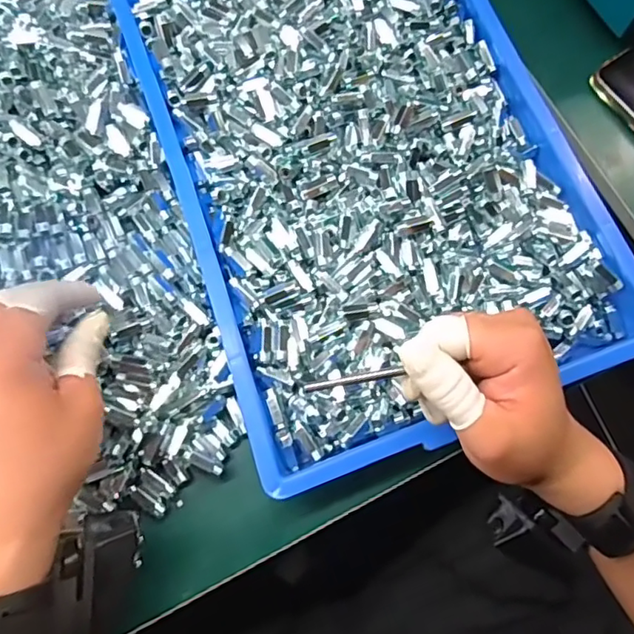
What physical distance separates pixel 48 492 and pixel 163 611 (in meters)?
0.134

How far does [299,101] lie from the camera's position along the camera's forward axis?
41.4 centimetres

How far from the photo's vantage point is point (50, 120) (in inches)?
17.04

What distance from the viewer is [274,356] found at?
38.6 cm

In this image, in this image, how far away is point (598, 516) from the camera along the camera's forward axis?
0.317m

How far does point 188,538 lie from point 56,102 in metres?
0.334

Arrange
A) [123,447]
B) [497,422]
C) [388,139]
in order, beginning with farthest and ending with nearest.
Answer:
[388,139], [123,447], [497,422]

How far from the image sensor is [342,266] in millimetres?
397

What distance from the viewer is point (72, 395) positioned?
0.310 metres

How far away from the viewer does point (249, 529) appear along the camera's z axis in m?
0.392

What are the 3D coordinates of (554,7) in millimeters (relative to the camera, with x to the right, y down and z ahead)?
(215, -281, 476)

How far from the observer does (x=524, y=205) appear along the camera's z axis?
40.2 cm

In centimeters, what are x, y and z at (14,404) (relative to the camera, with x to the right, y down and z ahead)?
(-14.6, 4.1, 28.5)

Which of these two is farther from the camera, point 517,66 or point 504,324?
point 517,66

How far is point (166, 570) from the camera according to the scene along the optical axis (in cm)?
38.1

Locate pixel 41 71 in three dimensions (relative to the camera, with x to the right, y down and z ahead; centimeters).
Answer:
(-21.3, -19.3, 43.6)

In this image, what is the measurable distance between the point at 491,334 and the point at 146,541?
262mm

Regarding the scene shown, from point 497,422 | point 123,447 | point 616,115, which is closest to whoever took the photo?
point 497,422

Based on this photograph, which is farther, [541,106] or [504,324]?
[541,106]

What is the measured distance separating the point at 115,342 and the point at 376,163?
0.224 meters

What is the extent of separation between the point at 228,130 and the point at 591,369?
1.038 ft

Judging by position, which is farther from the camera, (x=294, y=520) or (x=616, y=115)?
(x=616, y=115)

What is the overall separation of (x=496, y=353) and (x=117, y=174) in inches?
12.47
